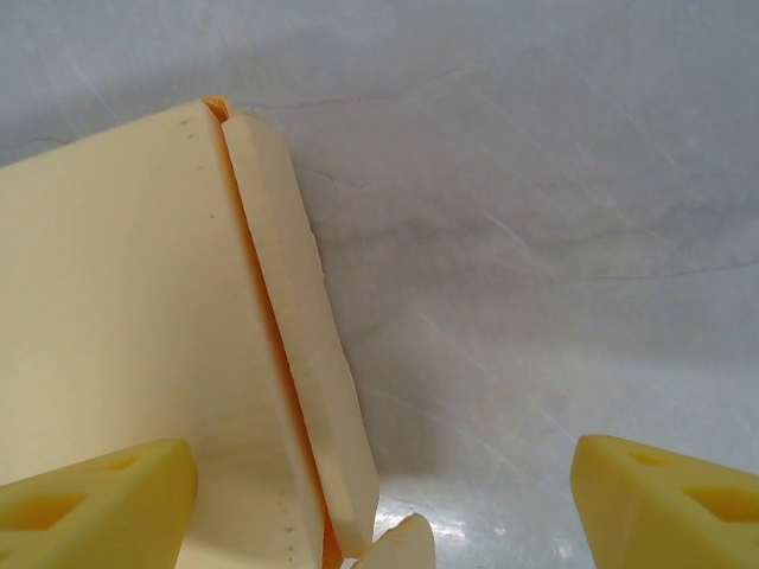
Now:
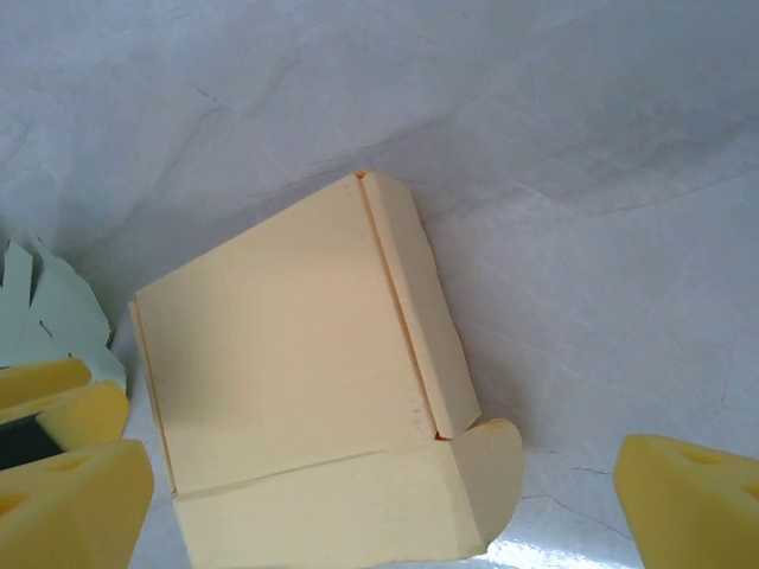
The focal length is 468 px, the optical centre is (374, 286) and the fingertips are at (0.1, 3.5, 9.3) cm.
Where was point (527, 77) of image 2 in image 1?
[525, 65]
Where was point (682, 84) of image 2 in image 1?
[715, 132]
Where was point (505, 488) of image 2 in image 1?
out of view
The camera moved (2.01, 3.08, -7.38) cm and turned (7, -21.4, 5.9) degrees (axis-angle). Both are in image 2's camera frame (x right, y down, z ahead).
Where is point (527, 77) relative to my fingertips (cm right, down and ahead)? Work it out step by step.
In image 1: (525, 65)
Lens distortion: small
With the camera's turn undone = (525, 65) rotated by (-7, 21.4, -5.9) degrees = (712, 69)
Parallax in x = 712 - 527 = 185 px
Pixels from centre = 712 - 374 = 338 px
Depth = (focal length × move right - pixels from centre × move ahead) / parallax = (468 × 2.01 - 338 × (-7.38)) / 185 = (940.68 - (-2494.44)) / 185 = 3435.12 / 185 = 18.6 cm
Right of the camera = (x - centre x) × depth / focal length = (527 - 374) × 18.6 / 468 = 6.1 cm
Down from the camera = (y - centre y) × depth / focal length = (77 - 286) × 18.6 / 468 = -8.3 cm
From the fingertips = (right, down, depth) - fingertips = (6.1, -8.3, 18.6) - (0.1, 3.5, 9.3) = (6.0, -11.8, 9.3) cm
If I closed now, would that point be between the fingertips? no
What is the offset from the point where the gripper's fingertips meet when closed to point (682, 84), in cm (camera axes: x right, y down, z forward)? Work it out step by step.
In image 1: (715, 132)
Lens distortion: small
With the camera's turn undone = (715, 132) rotated by (-7, 21.4, -5.9) degrees = (1046, 78)
Parallax in x = 1046 - 682 = 364 px
Pixels from centre = 1046 - 374 = 672 px
Depth = (focal length × move right - pixels from centre × move ahead) / parallax = (468 × 2.01 - 672 × (-7.38)) / 364 = (940.68 - (-4959.36)) / 364 = 5900.04 / 364 = 16.2 cm
Right of the camera ≈ 10.8 cm
Down from the camera ≈ -7.1 cm
From the fingertips = (right, down, depth) - fingertips = (10.8, -7.1, 16.2) - (0.1, 3.5, 9.3) = (10.7, -10.6, 6.9) cm
If I closed now, would that point be between the fingertips? no
